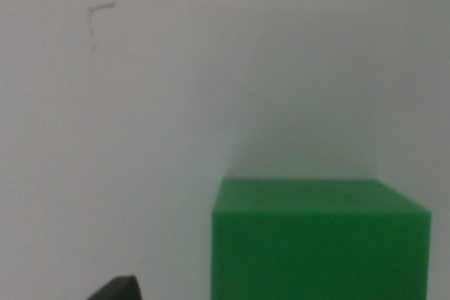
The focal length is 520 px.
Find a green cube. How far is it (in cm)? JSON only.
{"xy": [321, 240], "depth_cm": 13.6}
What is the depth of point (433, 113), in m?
0.170
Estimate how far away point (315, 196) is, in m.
0.154
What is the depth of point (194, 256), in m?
0.178
